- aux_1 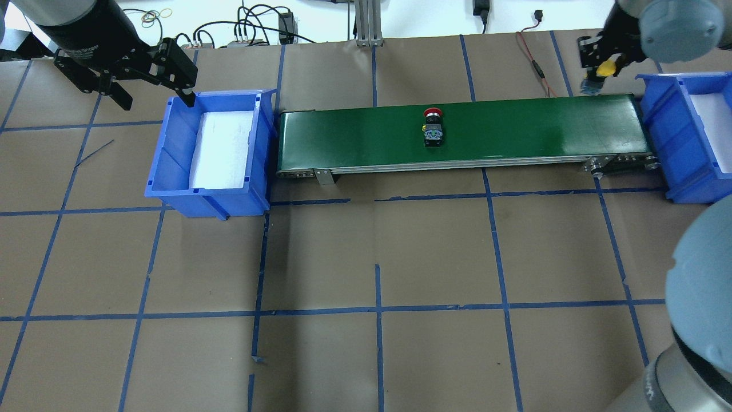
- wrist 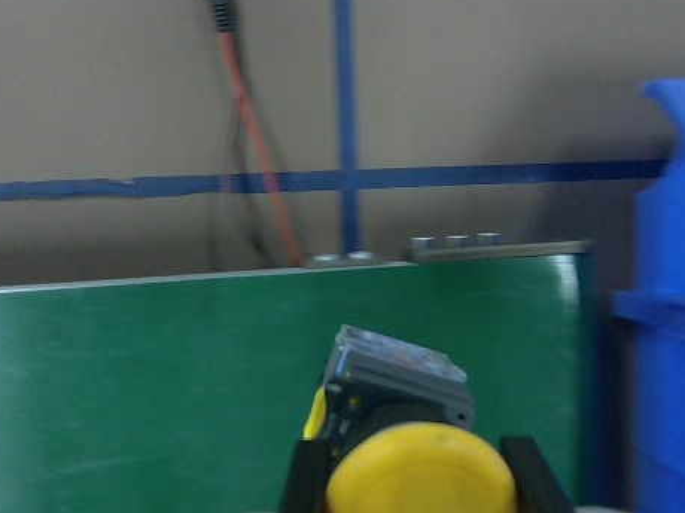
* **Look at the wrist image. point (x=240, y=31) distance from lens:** 33.8 cm
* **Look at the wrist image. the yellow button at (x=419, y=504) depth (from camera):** 13.3 cm
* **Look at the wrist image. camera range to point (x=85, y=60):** 33.1 cm
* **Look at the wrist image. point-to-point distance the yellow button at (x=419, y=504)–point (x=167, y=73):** 26.4 cm
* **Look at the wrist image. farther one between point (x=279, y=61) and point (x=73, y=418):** point (x=279, y=61)
